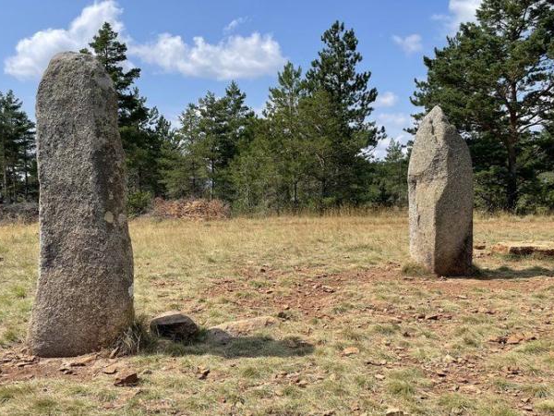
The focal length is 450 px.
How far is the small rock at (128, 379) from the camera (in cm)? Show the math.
Edge pixels: (113, 382), (139, 379)
Actual size ≈ 20.6 cm
Size in the image = √((139 − 113)² + (382 − 379)²) = 26 px
Depth = focal length × actual size ÷ size in the image = 450 × 20.6 ÷ 26 = 356.5 cm
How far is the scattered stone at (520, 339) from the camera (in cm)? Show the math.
Edge pixels: (504, 342), (536, 336)
Actual size ≈ 32.0 cm
Size in the image = √((536 − 504)² + (342 − 336)²) = 33 px
Depth = focal length × actual size ÷ size in the image = 450 × 32.0 ÷ 33 = 436.4 cm
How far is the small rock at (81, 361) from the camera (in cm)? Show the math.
Edge pixels: (68, 364), (96, 358)
Actual size ≈ 25.3 cm
Size in the image = √((96 − 68)² + (364 − 358)²) = 29 px
Depth = focal length × actual size ÷ size in the image = 450 × 25.3 ÷ 29 = 392.6 cm
